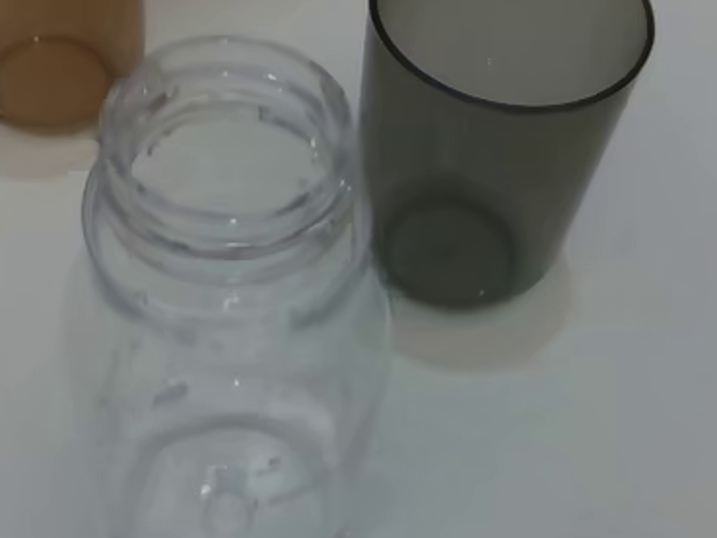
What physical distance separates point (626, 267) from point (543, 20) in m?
0.09

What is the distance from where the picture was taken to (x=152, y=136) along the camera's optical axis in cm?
19.6

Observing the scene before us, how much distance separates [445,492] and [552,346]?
6.2 centimetres

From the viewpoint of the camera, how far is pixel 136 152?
0.19 metres

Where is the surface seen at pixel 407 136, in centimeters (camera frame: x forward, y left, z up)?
(31.0, -1.3, 3.4)

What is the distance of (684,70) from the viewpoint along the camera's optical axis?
1.446ft

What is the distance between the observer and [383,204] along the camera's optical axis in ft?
1.11

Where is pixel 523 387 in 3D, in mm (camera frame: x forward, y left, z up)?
(349, -49, -35)

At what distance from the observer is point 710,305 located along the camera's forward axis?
37.4 centimetres

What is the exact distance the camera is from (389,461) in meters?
0.33

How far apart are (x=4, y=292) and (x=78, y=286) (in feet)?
0.07

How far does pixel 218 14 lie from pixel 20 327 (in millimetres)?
152

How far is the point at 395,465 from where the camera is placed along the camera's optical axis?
0.33 meters

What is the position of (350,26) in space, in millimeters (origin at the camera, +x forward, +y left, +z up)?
(441, 3, 89)

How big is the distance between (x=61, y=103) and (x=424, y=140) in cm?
14.0

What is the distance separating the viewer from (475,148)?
0.991 ft

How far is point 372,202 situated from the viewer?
1.138 feet

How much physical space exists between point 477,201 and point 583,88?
46mm
